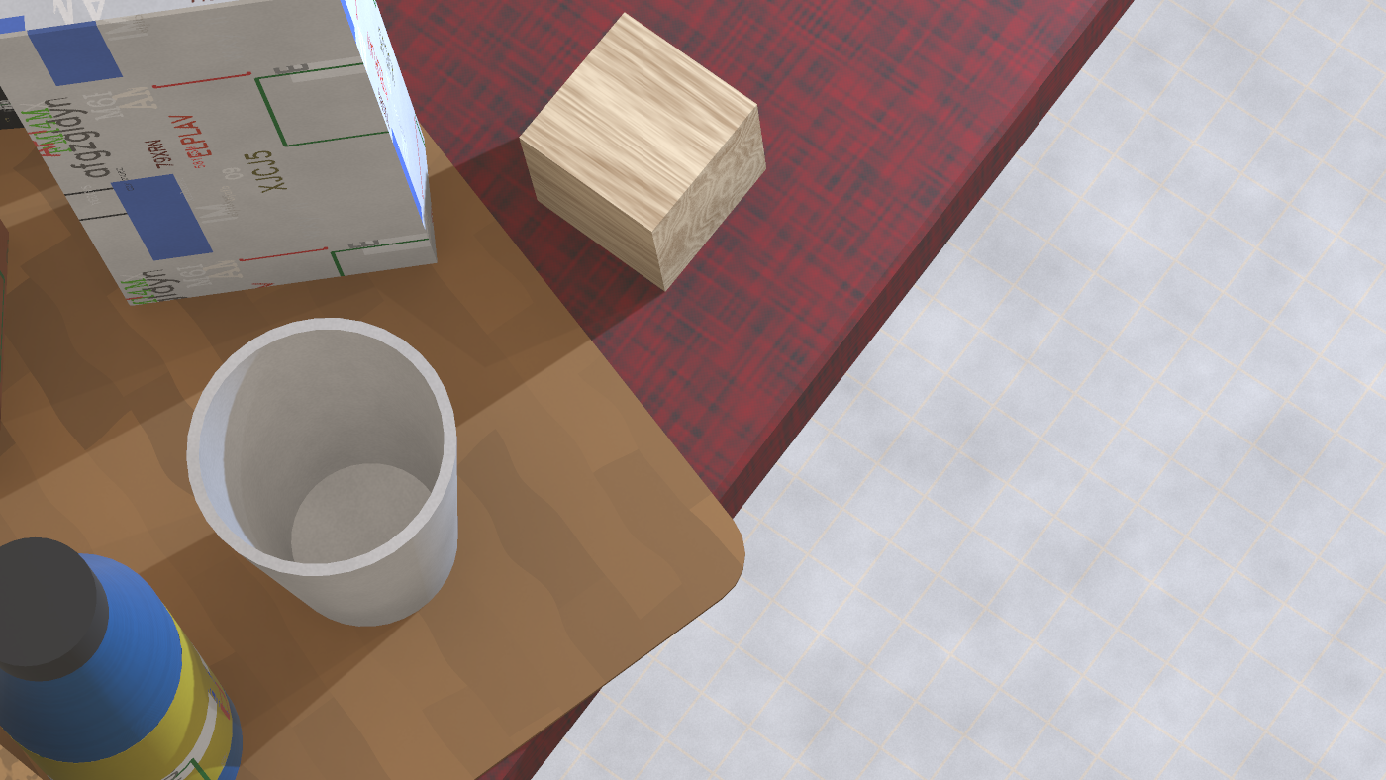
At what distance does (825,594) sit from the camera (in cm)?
194.3

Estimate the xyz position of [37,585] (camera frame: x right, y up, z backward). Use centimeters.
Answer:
(-14.7, -4.4, -89.2)

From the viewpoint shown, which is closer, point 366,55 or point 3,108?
point 366,55

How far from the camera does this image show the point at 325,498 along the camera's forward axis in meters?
1.032

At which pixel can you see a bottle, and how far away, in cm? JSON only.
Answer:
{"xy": [105, 674], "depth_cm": 90.8}

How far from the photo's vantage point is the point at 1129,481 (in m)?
1.951

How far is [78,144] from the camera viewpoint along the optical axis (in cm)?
95.5

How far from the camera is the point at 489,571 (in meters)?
1.027

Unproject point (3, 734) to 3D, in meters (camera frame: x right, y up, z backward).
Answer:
(-0.177, -0.088, -1.022)

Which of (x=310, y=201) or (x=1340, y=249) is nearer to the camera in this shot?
(x=310, y=201)

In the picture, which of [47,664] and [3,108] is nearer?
[47,664]

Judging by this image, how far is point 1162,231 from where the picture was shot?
1992 millimetres

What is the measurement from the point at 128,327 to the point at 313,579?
0.135 metres

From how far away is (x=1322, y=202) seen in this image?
1.991 m

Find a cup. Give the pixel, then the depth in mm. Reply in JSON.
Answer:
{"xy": [332, 467], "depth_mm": 1032}

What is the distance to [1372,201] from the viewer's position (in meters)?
1.990

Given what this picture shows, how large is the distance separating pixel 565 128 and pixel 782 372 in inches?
3.39

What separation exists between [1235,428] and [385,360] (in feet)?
3.410

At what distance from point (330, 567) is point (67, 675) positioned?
7.5 cm
